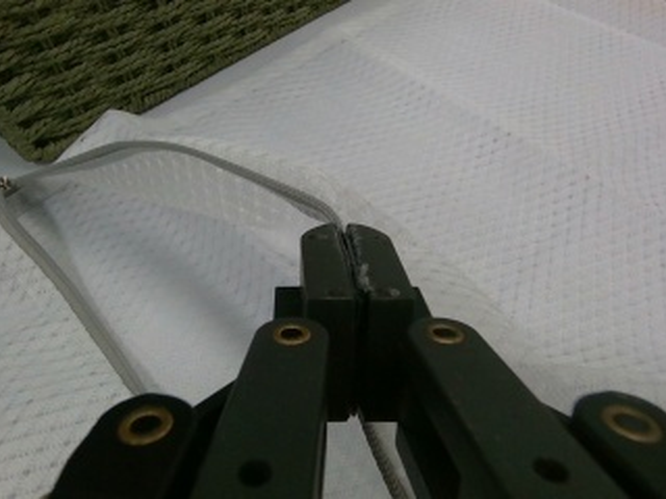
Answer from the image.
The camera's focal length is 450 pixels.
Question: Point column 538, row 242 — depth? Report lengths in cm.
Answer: Maybe 20.0 centimetres.

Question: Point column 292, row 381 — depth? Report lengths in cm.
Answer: Maybe 6.3 centimetres.

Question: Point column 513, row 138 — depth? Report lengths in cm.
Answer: Maybe 24.0 centimetres.

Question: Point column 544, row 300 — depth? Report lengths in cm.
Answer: Maybe 18.4 centimetres.

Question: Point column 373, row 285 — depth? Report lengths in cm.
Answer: Maybe 8.4 centimetres.

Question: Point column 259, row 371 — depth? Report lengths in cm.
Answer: Maybe 6.5 centimetres.

